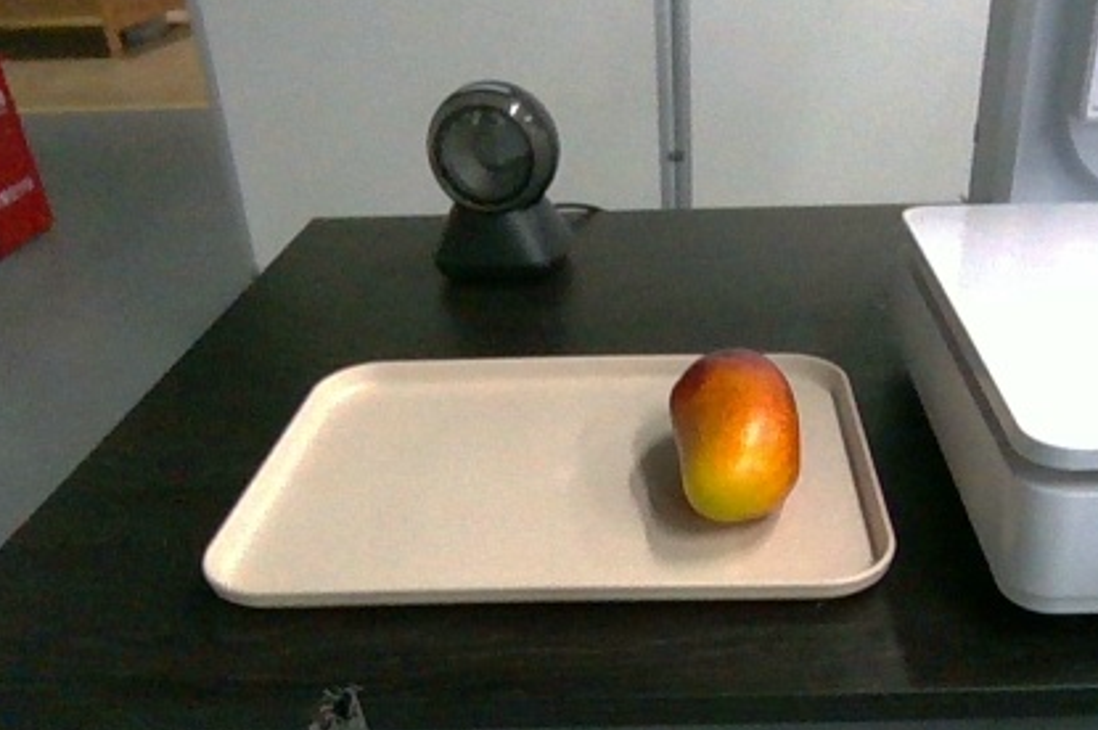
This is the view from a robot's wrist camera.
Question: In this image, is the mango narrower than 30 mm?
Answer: no

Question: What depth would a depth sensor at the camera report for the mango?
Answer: About 471 mm from the camera.

